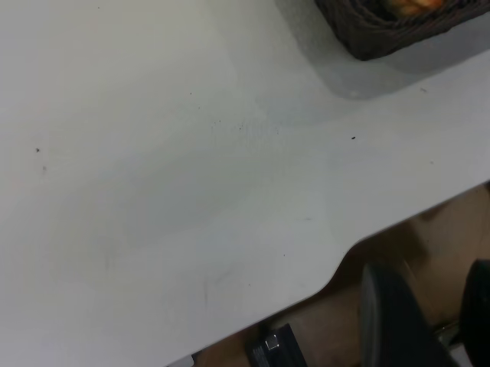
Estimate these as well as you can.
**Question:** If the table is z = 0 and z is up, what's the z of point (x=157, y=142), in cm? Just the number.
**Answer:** 0.0

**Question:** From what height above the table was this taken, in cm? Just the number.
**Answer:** 41.8

